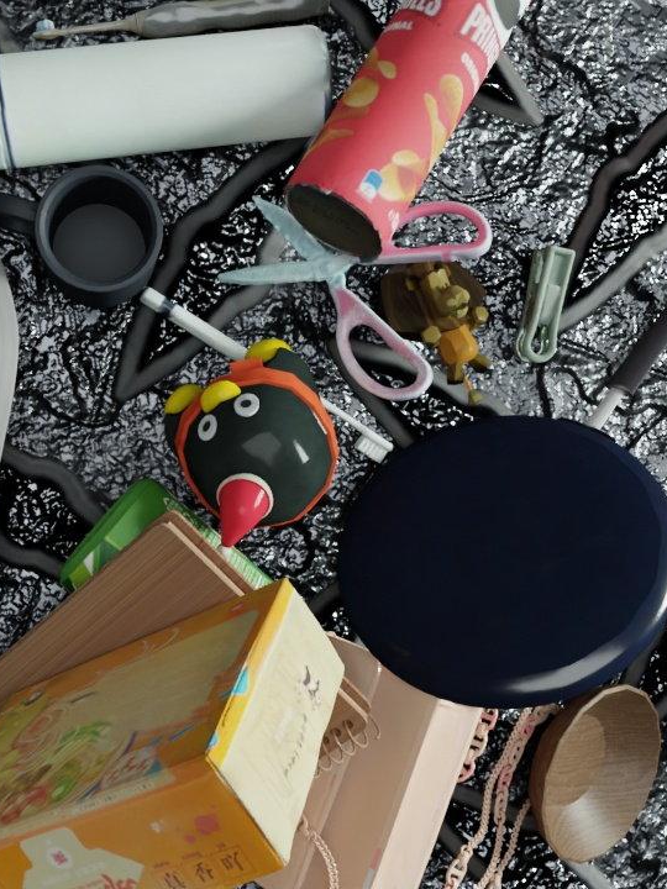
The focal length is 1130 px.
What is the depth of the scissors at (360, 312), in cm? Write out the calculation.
Opposite edges: (218, 275), (431, 367)
True span across the line of sight ≈ 14.0 cm
Apparent span = √((431 - 218)² + (367 - 275)²) = 232 px
Depth = focal length × true span / apparent span = 1130 × 14.0 / 232 = 68.2 cm
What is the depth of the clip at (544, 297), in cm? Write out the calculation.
Opposite edges: (555, 245), (531, 364)
True span across the line of sight ≈ 7.9 cm
Apparent span = √((555 - 531)² + (364 - 245)²) = 121 px
Depth = focal length × true span / apparent span = 1130 × 7.9 / 121 = 73.8 cm
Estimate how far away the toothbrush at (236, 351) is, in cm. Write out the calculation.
Opposite edges: (144, 289), (387, 455)
True span across the line of sight ≈ 18.6 cm
Apparent span = √((387 - 144)² + (455 - 289)²) = 294 px
Depth = focal length × true span / apparent span = 1130 × 18.6 / 294 = 71.5 cm
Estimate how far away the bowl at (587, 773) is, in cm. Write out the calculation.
Opposite edges: (628, 685), (563, 860)
True span across the line of sight ≈ 12.0 cm
Apparent span = √((628 - 563)² + (860 - 685)²) = 187 px
Depth = focal length × true span / apparent span = 1130 × 12.0 / 187 = 72.5 cm
